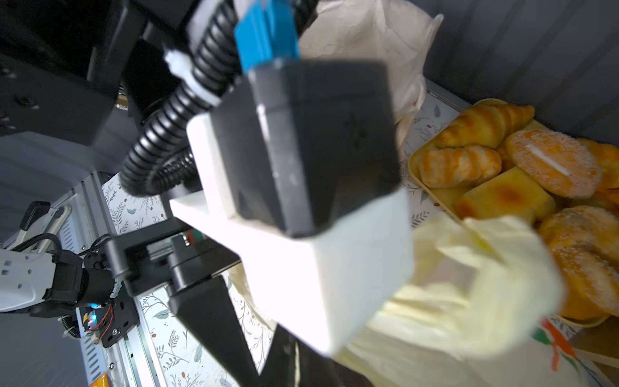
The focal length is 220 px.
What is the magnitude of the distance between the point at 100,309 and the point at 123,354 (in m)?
0.098

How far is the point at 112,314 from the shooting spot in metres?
0.415

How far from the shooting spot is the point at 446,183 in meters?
0.355

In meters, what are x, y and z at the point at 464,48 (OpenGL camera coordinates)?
(0.305, 0.241, -0.398)

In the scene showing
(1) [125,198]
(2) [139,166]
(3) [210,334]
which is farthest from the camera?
(1) [125,198]

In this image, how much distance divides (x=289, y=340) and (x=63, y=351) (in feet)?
2.043

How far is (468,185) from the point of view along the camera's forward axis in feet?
1.170

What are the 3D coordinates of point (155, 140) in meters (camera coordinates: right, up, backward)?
(-0.044, 0.014, -0.067)

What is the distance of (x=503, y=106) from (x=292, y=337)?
48.7 cm

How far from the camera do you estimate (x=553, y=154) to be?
0.941ft

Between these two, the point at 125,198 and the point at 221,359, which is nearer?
the point at 221,359

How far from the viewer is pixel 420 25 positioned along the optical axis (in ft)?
0.669

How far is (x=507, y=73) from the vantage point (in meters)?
0.370

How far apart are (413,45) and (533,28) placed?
0.828 feet

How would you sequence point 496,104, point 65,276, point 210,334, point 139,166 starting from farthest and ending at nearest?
point 496,104
point 65,276
point 210,334
point 139,166

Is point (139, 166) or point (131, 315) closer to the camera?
point (139, 166)

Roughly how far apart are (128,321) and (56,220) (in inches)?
13.72

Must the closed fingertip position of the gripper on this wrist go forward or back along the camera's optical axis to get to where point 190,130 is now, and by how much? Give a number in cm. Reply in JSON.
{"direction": "back", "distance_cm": 3.7}

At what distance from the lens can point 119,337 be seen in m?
0.402

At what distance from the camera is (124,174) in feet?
0.252

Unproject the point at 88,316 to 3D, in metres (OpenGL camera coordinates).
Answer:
(-0.415, -0.238, -0.427)

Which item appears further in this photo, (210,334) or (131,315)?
(131,315)

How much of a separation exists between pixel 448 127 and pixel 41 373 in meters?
0.878

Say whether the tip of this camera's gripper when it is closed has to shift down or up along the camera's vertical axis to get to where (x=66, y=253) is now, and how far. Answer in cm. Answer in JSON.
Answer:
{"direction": "down", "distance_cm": 5.0}

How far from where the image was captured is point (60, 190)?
566mm

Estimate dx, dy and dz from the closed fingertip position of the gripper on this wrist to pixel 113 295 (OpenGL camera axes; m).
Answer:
(-0.362, -0.147, -0.332)

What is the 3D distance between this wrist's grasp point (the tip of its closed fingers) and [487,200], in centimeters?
35.3
